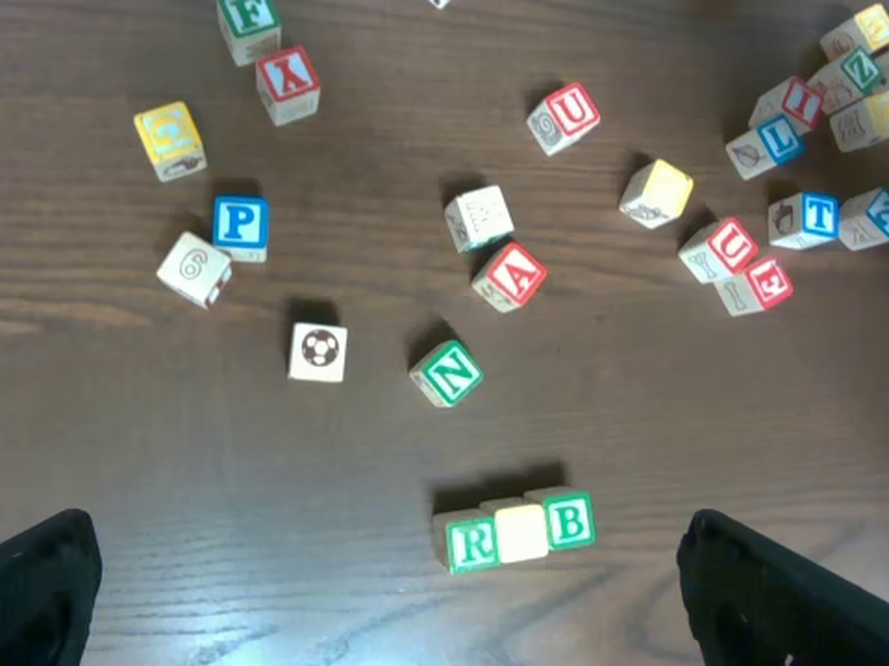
Input: Before grasping the green-edged cube at (567,502), does the gripper need to go left? Format: JSON
Output: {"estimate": false}
Input: Fingertips: closer than 60 cm to the red-lettered cube at (287,82)? Format: JSON
Output: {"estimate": true}
Input: Please tell me the depth of the green-edged cube at (567,502) as seen from the camera. (in cm) Format: JSON
Output: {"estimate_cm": 35.6}
